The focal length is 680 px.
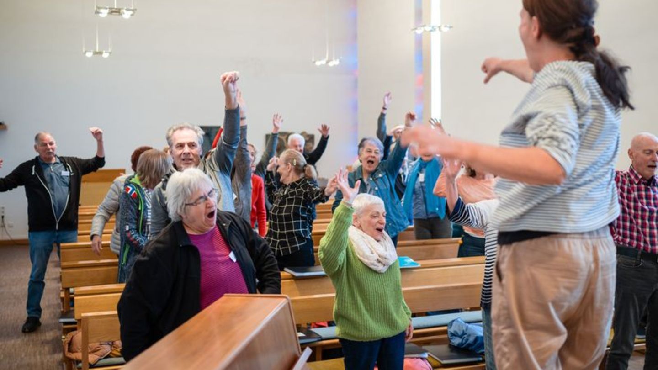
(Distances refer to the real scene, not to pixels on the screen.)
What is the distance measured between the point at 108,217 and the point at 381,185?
7.05 ft

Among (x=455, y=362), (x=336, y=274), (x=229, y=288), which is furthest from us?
(x=455, y=362)

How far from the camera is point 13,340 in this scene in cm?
574

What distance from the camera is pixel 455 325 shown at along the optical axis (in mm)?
4344

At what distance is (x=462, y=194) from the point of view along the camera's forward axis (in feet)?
13.5

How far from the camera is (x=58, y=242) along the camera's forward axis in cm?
631

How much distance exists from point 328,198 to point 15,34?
10264mm

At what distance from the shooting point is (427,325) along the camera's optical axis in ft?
15.2

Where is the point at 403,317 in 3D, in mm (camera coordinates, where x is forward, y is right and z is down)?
(3438, 377, 674)

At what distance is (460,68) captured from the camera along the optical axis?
1094 centimetres

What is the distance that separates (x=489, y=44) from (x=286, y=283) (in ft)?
22.5

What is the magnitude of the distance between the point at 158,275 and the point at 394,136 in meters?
4.45

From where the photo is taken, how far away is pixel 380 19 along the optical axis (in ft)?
45.6

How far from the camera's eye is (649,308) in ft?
13.6

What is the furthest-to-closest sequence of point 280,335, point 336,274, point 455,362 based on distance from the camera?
1. point 455,362
2. point 336,274
3. point 280,335

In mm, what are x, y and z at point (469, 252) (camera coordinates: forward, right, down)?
(5230, 1086, 524)

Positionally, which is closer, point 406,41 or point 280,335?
point 280,335

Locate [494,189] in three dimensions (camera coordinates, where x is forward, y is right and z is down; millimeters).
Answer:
(1652, 404, 12)

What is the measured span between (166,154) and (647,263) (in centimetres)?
302

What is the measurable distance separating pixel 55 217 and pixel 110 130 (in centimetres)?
766

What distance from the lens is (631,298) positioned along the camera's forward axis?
4.04 meters

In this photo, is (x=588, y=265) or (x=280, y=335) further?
(x=280, y=335)

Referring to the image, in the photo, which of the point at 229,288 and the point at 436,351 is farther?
the point at 436,351
